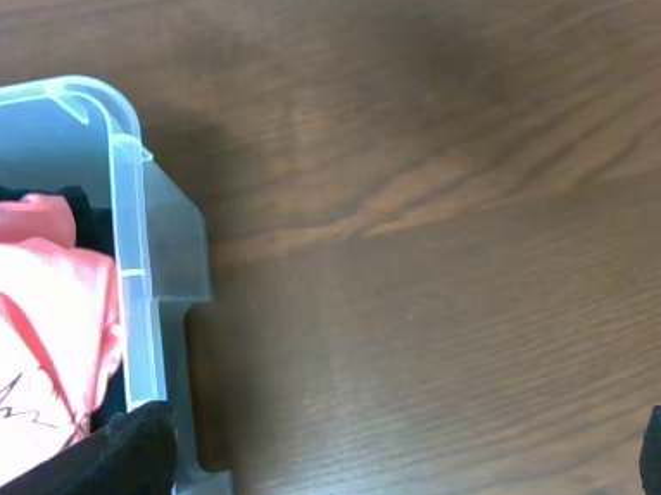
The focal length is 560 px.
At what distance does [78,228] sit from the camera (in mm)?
264

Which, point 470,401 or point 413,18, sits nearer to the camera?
point 470,401

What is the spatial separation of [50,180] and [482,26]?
283 millimetres

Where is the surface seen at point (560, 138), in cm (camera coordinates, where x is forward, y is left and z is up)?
(35.3, -15.2, 7.2)

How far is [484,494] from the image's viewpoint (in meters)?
0.323

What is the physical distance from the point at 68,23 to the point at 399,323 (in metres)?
0.312

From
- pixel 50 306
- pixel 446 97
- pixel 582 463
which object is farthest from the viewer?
pixel 446 97

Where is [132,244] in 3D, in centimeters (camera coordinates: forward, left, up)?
(23.6, 7.8, 0.1)

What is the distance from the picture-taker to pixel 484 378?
0.334 metres

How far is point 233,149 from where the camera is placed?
383mm

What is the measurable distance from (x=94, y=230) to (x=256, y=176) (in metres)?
0.129

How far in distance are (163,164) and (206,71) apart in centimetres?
7.1

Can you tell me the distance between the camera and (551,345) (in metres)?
0.332

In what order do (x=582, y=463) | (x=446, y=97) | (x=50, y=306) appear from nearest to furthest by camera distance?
(x=50, y=306)
(x=582, y=463)
(x=446, y=97)

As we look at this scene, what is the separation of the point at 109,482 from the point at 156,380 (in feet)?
0.500

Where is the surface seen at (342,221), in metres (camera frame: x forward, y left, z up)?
(0.364, -0.009, 0.017)

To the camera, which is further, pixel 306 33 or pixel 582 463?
pixel 306 33

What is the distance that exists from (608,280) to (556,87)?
0.439 ft

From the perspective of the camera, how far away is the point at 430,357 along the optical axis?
34.1 centimetres

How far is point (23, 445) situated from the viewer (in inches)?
8.56

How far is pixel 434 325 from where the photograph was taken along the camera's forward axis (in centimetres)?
34.4

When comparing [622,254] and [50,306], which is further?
[622,254]

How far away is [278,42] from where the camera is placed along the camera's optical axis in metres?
0.393
